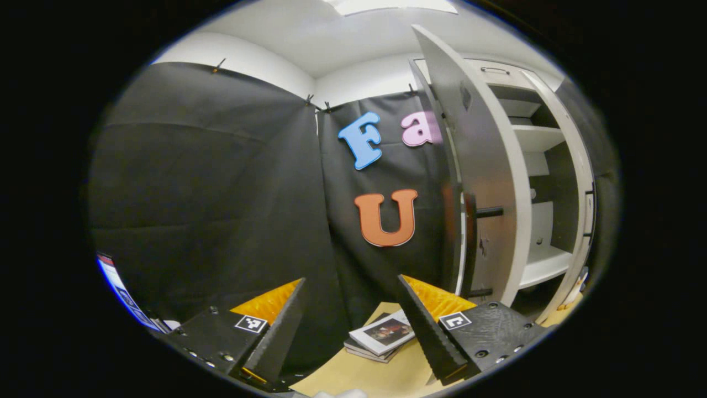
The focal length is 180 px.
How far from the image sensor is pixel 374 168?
2.950 feet

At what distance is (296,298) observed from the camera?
11.0 centimetres

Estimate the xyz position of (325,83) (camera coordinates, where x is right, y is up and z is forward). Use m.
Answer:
(-0.271, 1.349, 1.391)

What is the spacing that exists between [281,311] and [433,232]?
2.699ft

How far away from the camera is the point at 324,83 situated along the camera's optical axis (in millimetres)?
1397

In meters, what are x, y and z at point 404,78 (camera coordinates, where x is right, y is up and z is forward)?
(0.418, 1.121, 1.045)

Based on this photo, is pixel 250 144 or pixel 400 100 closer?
pixel 250 144

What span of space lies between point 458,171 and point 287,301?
0.375 m

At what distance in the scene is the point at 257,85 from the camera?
0.553 m

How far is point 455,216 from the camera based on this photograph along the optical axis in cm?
31.6

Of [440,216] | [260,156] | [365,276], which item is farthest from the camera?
[365,276]

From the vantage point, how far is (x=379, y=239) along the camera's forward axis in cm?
88.4

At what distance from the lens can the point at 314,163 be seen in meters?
0.889

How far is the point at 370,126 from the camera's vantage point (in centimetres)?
88.1

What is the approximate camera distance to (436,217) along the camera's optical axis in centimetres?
77.4

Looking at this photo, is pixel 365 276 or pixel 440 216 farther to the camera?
pixel 365 276

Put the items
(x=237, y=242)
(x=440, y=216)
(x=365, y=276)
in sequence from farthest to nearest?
(x=365, y=276) → (x=440, y=216) → (x=237, y=242)

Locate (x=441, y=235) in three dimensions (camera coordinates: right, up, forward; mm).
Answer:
(425, -184, 760)

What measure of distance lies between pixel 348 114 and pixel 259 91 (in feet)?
1.772

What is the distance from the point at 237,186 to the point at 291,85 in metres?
1.270

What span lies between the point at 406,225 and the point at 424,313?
786 millimetres

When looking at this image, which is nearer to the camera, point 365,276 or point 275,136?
point 275,136

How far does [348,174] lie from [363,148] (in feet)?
0.604
